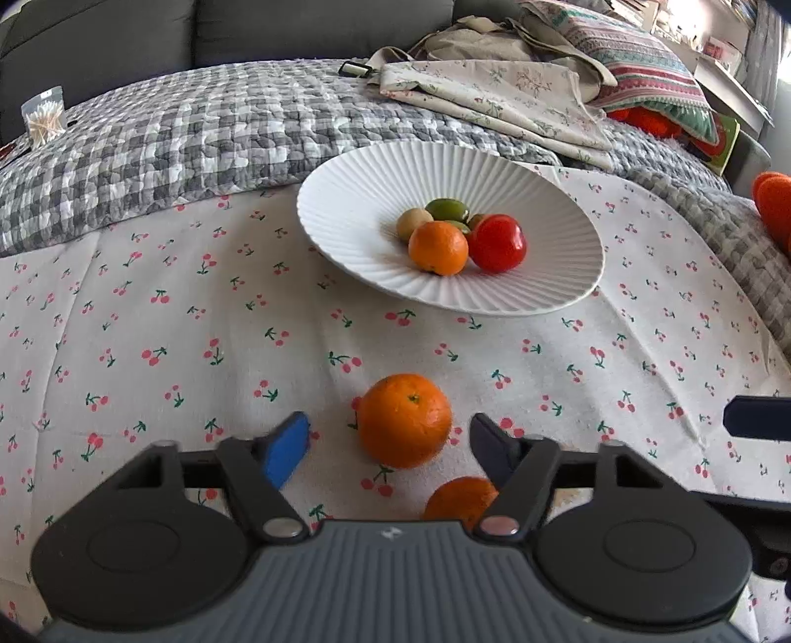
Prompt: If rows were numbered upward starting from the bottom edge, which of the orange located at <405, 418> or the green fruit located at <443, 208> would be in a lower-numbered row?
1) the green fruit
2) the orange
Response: 2

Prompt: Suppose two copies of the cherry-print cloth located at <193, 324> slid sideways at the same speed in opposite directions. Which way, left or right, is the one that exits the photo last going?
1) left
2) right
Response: 2

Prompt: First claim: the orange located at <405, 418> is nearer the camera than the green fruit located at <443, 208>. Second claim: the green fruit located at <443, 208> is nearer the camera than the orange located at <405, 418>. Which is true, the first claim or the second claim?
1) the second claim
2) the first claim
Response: 2

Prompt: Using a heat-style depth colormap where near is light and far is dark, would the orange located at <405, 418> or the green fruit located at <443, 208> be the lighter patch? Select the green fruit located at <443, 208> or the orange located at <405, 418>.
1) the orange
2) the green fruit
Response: 1

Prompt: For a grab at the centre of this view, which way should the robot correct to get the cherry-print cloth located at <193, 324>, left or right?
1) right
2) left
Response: 2

